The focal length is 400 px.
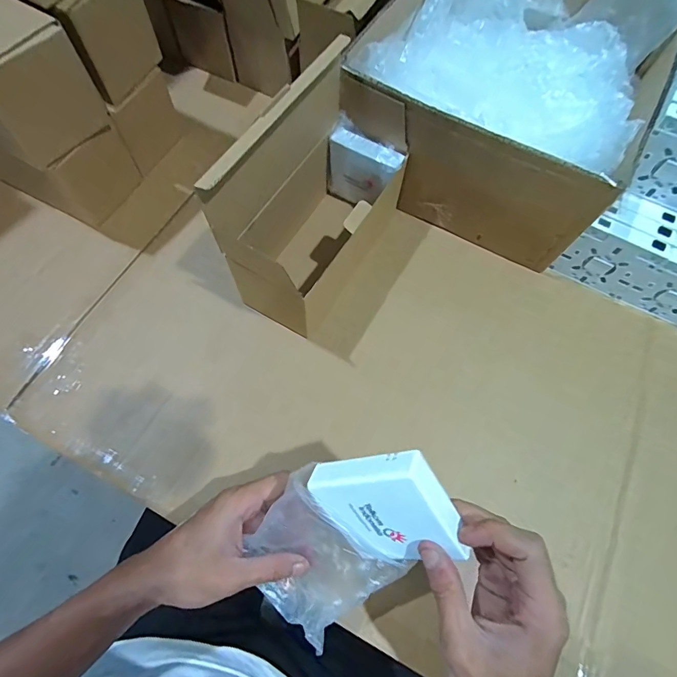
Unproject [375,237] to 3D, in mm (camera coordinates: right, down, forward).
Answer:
(48, -130, 514)

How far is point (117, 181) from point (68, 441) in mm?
311

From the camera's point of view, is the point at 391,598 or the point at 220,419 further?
the point at 220,419

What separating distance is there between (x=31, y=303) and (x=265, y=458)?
315 mm

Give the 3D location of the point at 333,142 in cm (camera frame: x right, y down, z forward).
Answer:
(-0.6, -22.2, 45.3)

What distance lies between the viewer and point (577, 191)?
0.385m

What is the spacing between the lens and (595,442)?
0.424 metres

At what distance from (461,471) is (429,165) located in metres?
0.333

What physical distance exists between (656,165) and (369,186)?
296 millimetres

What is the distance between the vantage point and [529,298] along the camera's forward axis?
0.481 meters

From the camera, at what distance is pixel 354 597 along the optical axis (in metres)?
0.304

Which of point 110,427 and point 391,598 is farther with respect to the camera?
point 110,427

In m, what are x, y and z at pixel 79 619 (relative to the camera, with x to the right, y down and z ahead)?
(-0.182, 0.198, 0.281)

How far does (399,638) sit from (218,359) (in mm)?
320

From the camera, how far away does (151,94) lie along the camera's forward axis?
48.9 centimetres

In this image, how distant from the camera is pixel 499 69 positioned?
0.458 metres

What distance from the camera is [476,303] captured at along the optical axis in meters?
0.478

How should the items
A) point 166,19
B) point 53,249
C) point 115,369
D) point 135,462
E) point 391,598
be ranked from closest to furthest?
1. point 391,598
2. point 135,462
3. point 115,369
4. point 53,249
5. point 166,19

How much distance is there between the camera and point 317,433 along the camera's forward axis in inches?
17.69

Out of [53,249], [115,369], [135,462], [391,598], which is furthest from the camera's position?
[53,249]

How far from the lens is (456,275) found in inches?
19.53

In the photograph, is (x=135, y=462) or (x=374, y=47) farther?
(x=374, y=47)

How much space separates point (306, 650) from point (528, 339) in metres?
0.439
